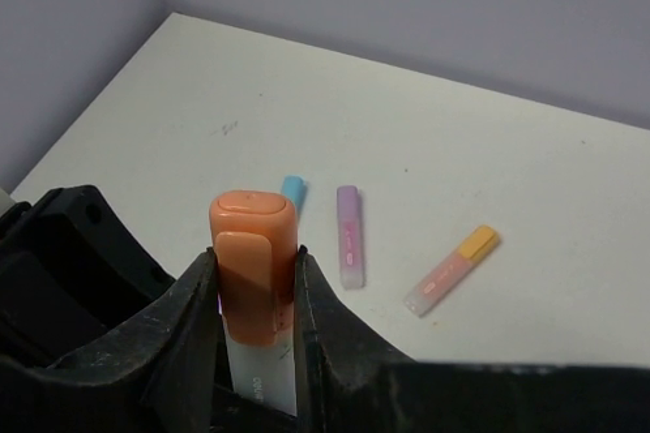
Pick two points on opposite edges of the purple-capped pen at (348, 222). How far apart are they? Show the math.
Physical size ≈ 11.6 cm
Endpoints: (347, 185), (352, 287)
Apparent size = √((352 − 347)² + (287 − 185)²) = 102 px
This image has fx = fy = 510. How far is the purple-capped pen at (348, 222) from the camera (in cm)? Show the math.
Depth = focal length × physical size ÷ apparent size = 510 × 11.6 ÷ 102 = 58.0 cm
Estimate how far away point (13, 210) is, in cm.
17.5
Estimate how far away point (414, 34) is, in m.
0.628
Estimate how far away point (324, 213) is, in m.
0.588
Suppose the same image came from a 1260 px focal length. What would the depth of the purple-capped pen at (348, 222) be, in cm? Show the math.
Depth = focal length × physical size ÷ apparent size = 1260 × 11.6 ÷ 102 = 143.3 cm
